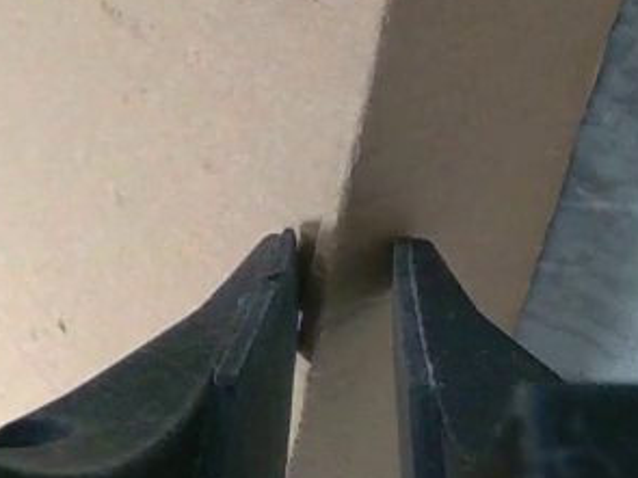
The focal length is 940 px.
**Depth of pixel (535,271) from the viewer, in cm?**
Approx. 19.0 cm.

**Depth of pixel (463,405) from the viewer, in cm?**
Approx. 7.9 cm.

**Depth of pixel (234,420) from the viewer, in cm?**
Approx. 7.8 cm.

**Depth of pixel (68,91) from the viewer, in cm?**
Approx. 19.5 cm.

